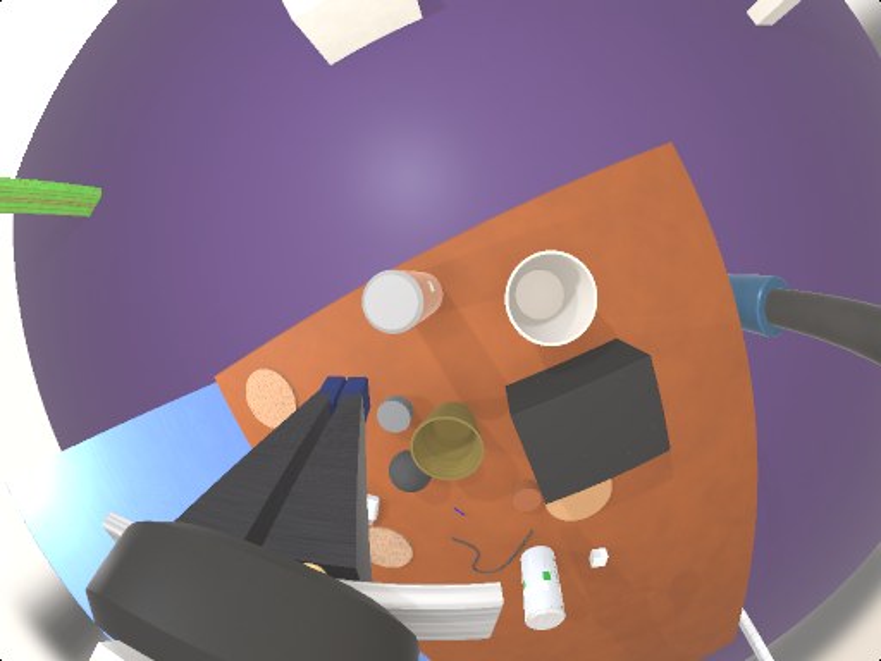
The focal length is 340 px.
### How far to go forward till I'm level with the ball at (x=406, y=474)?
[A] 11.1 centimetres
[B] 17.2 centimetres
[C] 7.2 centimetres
[B] 17.2 centimetres

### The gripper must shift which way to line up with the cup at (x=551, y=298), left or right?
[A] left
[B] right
[B] right

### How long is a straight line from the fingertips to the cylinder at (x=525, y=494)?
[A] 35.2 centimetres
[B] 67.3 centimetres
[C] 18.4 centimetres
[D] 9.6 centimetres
[A] 35.2 centimetres

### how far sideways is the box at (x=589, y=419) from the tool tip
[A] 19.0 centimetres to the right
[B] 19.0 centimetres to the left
[A] 19.0 centimetres to the right

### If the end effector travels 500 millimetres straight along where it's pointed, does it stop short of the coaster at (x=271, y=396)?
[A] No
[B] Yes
[A] No

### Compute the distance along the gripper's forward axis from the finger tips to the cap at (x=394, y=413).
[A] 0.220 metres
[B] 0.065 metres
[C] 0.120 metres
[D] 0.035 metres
[A] 0.220 metres

